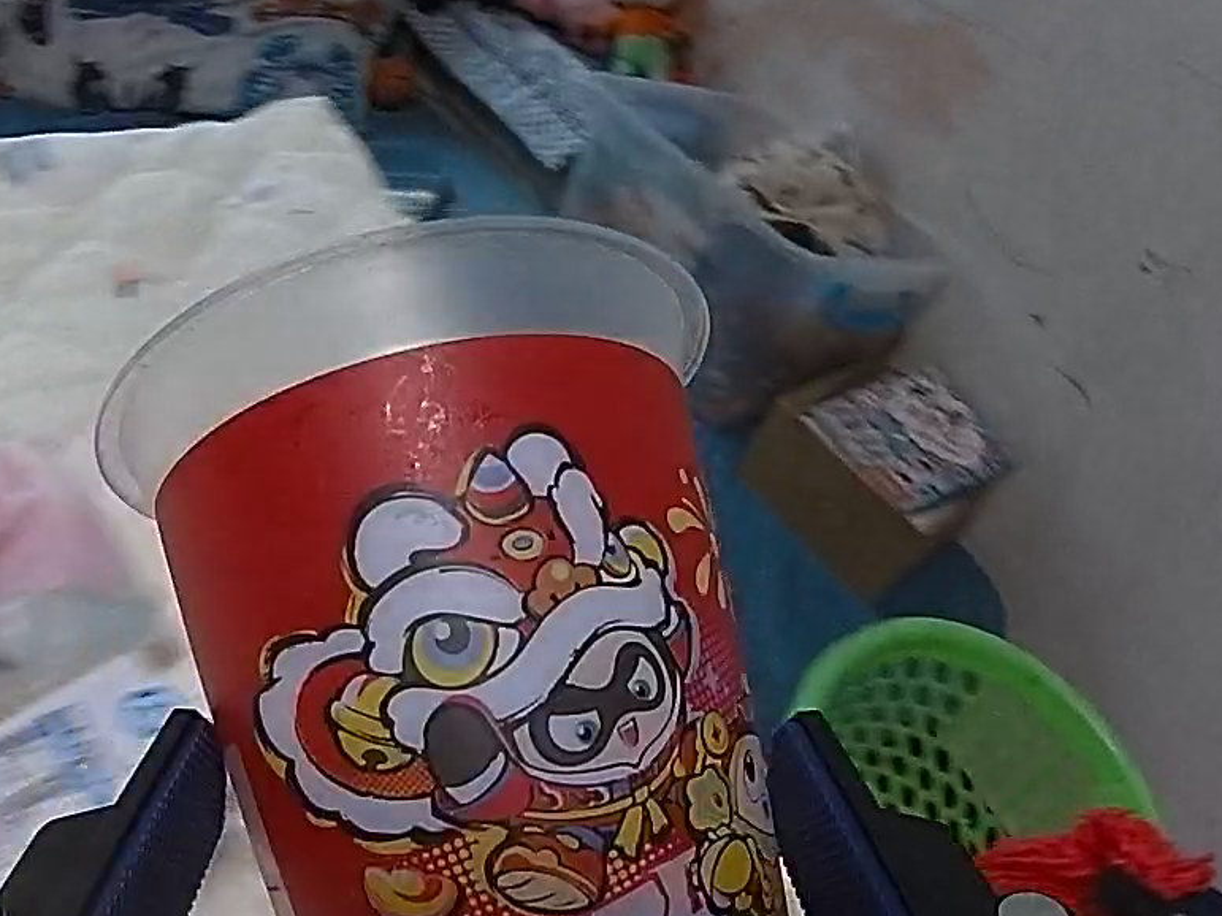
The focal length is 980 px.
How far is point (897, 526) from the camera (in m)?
0.894
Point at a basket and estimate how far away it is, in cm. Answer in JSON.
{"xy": [954, 726], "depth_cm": 53.2}
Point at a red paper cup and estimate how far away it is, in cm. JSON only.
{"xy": [417, 476], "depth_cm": 9.8}
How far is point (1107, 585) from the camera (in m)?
0.927
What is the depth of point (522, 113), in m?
1.350
